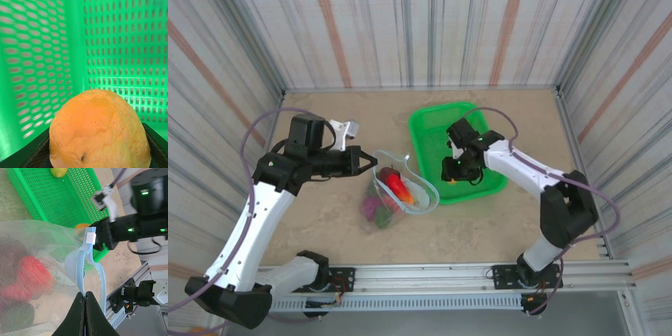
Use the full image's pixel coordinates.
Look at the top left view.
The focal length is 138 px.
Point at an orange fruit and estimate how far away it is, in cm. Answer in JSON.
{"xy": [99, 130], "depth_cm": 6.8}
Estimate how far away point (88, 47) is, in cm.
16.5
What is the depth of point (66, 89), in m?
0.165
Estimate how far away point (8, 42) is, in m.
0.102
